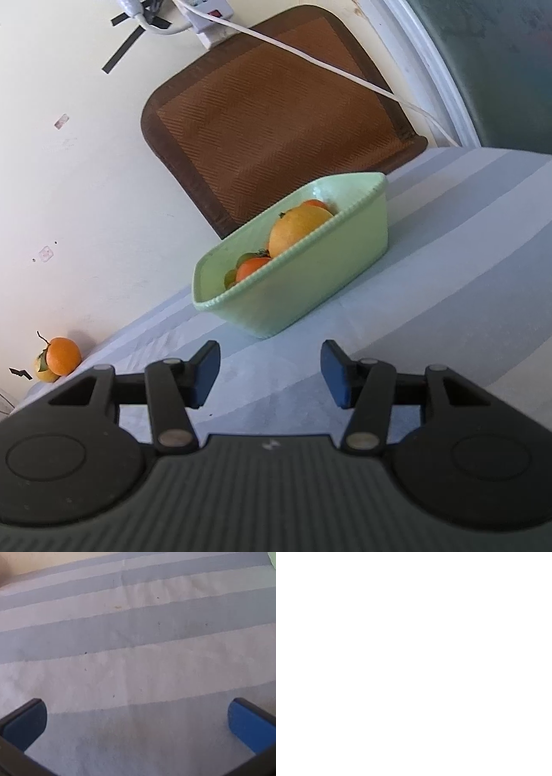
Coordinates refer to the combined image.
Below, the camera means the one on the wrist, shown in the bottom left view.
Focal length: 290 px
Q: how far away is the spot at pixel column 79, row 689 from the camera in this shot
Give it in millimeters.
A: 195 millimetres
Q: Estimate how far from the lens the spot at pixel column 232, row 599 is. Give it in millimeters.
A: 249 millimetres
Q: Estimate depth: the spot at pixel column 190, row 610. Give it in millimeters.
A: 247 millimetres
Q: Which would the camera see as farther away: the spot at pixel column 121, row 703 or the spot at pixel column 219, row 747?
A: The spot at pixel column 121, row 703
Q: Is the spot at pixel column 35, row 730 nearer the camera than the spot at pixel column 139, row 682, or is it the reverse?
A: The spot at pixel column 35, row 730
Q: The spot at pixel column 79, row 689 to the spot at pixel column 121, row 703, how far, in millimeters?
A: 35 millimetres
